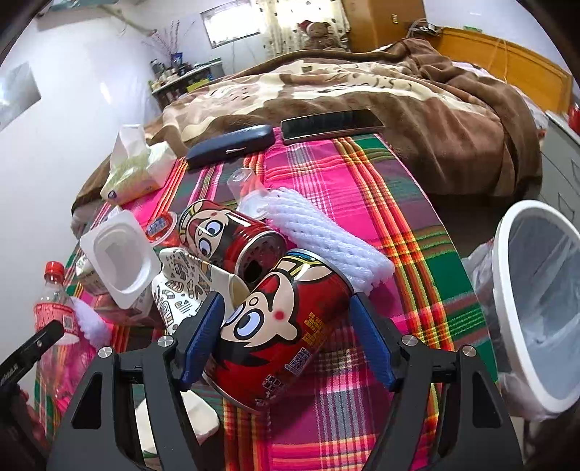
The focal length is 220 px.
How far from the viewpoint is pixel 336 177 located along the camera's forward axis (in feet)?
0.75

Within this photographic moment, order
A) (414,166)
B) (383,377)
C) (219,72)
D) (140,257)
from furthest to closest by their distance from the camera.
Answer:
(219,72) → (414,166) → (140,257) → (383,377)

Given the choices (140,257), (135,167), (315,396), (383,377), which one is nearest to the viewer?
(383,377)

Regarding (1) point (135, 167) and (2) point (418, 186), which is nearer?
(2) point (418, 186)

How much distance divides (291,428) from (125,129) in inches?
16.51

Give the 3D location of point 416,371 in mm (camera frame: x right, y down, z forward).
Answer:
(44, 43, 55)

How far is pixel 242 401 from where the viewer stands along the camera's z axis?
83 mm

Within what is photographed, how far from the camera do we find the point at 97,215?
0.36m

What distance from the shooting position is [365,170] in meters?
0.23

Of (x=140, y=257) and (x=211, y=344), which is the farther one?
(x=140, y=257)

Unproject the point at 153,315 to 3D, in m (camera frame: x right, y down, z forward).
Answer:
(-0.109, 0.062, 0.155)

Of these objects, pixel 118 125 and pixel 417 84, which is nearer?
pixel 417 84

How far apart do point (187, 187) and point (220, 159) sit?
66mm

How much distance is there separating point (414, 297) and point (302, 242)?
8.9 centimetres

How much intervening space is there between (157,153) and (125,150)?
6.3 cm

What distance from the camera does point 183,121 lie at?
697 millimetres

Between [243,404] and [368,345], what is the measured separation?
2.51 inches

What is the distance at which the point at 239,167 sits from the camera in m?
0.29

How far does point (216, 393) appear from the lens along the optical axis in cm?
12.2

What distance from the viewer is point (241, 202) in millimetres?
226

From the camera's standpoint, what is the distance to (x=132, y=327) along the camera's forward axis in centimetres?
16.9

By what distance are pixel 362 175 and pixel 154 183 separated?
30.7cm

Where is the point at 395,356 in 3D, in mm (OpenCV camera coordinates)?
(40, 41, 65)
